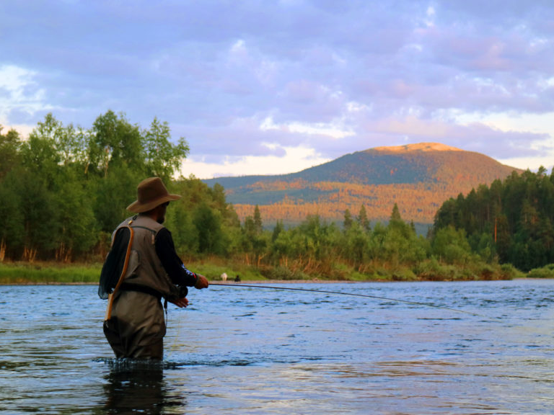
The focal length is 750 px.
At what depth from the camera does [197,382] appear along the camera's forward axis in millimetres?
7961

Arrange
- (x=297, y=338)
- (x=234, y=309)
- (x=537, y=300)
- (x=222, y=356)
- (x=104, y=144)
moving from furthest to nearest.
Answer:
1. (x=104, y=144)
2. (x=537, y=300)
3. (x=234, y=309)
4. (x=297, y=338)
5. (x=222, y=356)

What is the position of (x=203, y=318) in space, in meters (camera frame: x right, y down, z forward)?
(-2.06, 3.10, 20.97)

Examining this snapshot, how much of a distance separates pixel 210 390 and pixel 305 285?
53.8 metres

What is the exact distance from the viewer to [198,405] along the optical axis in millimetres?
6420

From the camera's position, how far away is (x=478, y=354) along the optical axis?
11370mm

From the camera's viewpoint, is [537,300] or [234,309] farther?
[537,300]

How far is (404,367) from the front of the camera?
964 cm

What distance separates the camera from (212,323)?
61.8 feet

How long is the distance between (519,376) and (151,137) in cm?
7195

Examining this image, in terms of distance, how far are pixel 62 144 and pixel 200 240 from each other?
16702 millimetres

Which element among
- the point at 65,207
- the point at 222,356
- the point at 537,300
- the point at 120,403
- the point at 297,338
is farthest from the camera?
the point at 65,207

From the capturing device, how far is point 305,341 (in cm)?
1383

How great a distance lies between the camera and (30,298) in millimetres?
32022

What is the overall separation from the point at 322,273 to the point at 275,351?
64.4 m

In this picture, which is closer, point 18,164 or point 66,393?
point 66,393

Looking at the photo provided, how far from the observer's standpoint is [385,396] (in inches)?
277

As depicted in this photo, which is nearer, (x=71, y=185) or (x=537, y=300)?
(x=537, y=300)

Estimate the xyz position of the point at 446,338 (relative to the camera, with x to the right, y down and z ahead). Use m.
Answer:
(3.29, 2.54, 14.34)

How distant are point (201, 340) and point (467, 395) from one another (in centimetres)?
745

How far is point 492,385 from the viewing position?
7853mm

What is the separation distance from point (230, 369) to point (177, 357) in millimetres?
1595

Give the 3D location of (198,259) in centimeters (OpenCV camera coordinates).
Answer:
(-754, 505, 7248)
